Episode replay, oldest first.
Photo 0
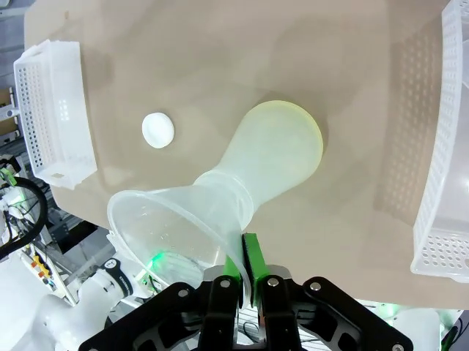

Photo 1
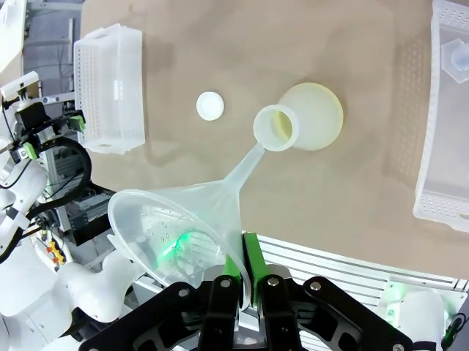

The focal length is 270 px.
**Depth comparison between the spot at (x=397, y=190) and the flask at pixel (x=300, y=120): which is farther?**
the spot at (x=397, y=190)

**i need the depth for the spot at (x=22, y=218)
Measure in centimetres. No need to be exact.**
~47 cm

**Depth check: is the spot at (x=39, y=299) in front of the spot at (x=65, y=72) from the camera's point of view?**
yep

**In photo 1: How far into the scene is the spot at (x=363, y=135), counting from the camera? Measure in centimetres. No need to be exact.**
~37 cm

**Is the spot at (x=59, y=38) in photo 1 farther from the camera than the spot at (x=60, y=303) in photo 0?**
yep

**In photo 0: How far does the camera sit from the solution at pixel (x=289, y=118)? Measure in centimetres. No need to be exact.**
~27 cm

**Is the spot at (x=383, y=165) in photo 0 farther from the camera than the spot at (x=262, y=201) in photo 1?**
nope

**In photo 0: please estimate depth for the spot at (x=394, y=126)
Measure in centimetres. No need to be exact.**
~26 cm

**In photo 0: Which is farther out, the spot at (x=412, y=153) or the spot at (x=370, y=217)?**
the spot at (x=370, y=217)

